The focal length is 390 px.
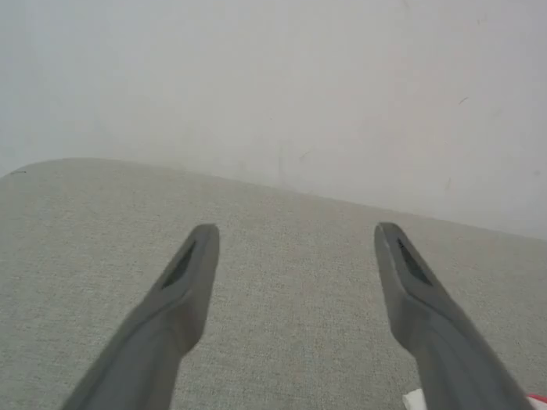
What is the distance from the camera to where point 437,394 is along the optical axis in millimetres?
65

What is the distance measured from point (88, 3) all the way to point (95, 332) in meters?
0.46

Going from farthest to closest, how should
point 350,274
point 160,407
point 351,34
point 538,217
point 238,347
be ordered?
point 538,217 > point 351,34 > point 350,274 > point 238,347 > point 160,407

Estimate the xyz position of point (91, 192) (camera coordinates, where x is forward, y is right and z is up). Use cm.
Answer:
(39.7, -17.8, 1.3)

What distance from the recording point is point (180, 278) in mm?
90

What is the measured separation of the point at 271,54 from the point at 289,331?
38.5 cm

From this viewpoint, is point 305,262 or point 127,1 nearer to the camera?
point 305,262

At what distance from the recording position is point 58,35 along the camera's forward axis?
54.2 cm

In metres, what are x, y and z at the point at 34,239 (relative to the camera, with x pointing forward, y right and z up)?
(0.323, -0.188, -0.027)

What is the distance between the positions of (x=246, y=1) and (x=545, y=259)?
466 mm

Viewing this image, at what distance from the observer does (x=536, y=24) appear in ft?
1.47

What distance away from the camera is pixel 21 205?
371 millimetres

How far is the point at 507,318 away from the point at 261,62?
0.42m

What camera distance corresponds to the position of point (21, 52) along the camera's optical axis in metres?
0.56

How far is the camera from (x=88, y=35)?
0.54m

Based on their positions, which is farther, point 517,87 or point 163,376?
point 517,87

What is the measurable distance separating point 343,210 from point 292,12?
0.27m

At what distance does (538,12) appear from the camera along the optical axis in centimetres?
43.9

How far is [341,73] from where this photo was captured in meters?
0.52

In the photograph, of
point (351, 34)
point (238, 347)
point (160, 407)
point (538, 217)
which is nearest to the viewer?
point (160, 407)

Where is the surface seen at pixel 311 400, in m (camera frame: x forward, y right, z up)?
(0.218, 0.021, -0.107)

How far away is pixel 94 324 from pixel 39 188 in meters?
0.21

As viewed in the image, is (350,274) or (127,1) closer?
(350,274)
